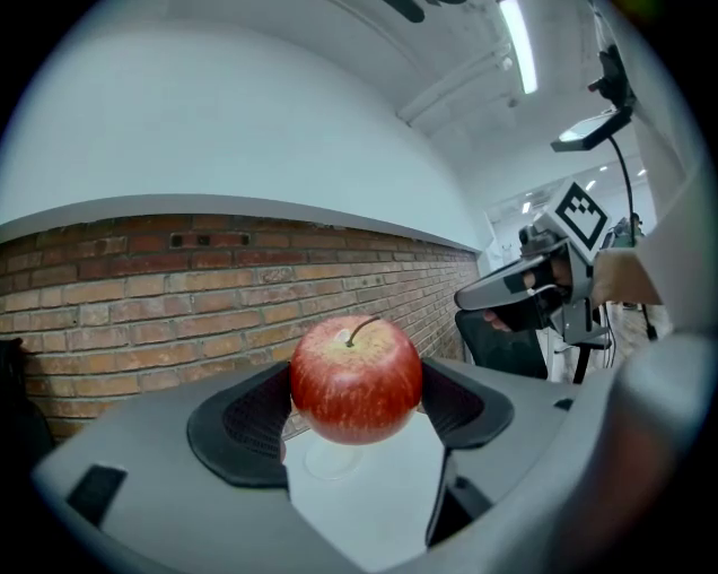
**Question:** Is the surface at (466, 181) less than 360 cm from the camera?
A. No
B. Yes
**Answer:** B. Yes

**Question:** What's the difference between how far the surface at (226, 175) is and how far the apple at (358, 379) is from the camera?
A. 42.8 cm
B. 22.0 cm
**Answer:** B. 22.0 cm

**Question:** What is the direct line distance between the surface at (455, 141) and the apple at (358, 379)?
A. 318.7 cm
B. 512.6 cm
C. 824.6 cm
D. 1326.3 cm
**Answer:** A. 318.7 cm

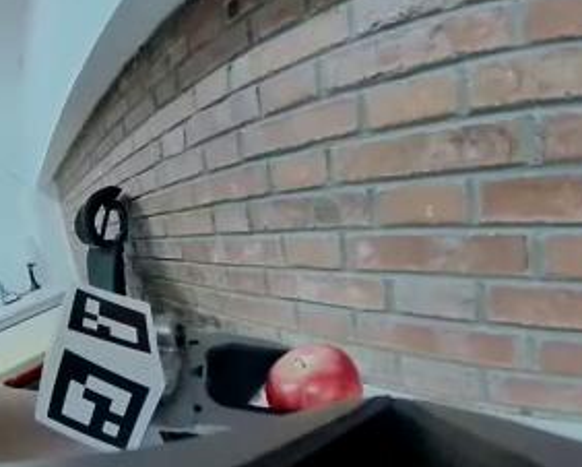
**Question:** Is the apple at (314, 377) less than 34 cm from the camera?
A. Yes
B. No
**Answer:** A. Yes

**Question:** What is the direct line distance between the apple at (314, 377) and the surface at (440, 391)?
A. 23.5 cm
B. 10.1 cm
C. 15.4 cm
D. 6.7 cm
**Answer:** A. 23.5 cm

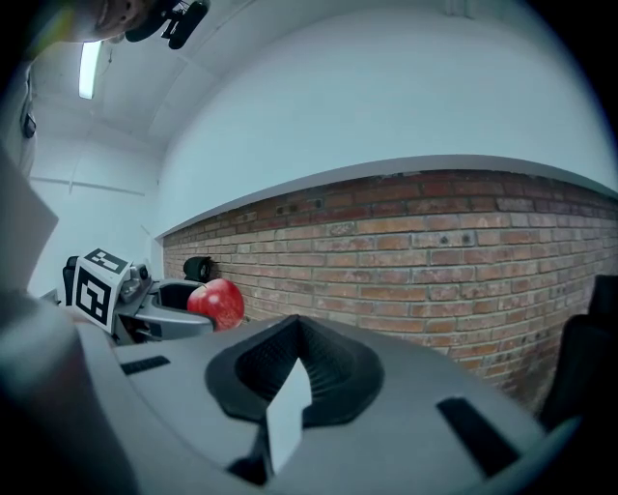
**Question:** Is the apple at (217, 302) less than 28 cm from the camera?
A. No
B. Yes
**Answer:** B. Yes

**Question:** What is the direct line distance between the apple at (217, 302) and the surface at (409, 216)?
A. 54.5 cm
B. 96.0 cm
**Answer:** A. 54.5 cm

